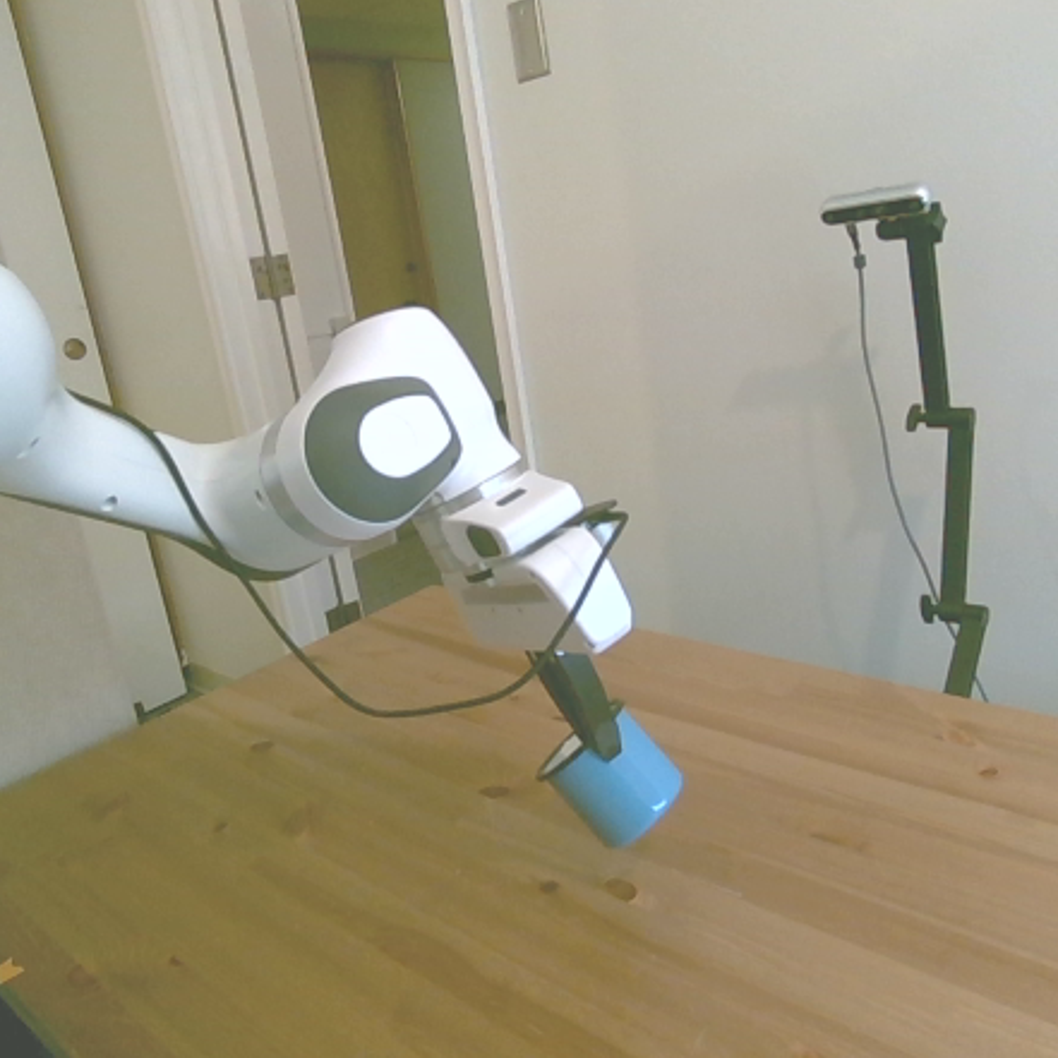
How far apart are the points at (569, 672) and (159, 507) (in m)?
0.287
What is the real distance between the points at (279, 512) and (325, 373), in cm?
9.3
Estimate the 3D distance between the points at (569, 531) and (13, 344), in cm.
32.0
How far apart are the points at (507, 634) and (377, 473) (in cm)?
19.7
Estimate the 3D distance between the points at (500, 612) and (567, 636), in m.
0.087
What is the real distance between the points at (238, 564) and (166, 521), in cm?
5.6
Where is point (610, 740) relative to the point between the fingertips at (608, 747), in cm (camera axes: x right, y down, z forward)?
0.1, -0.8, -0.9
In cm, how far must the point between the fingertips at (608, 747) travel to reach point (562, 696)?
5.1
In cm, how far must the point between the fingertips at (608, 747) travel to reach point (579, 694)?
5.5
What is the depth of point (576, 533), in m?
0.601
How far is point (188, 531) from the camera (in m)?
0.595
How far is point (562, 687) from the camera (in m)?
0.676
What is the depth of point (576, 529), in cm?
60.5
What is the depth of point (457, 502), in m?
0.623
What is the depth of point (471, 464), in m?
0.623
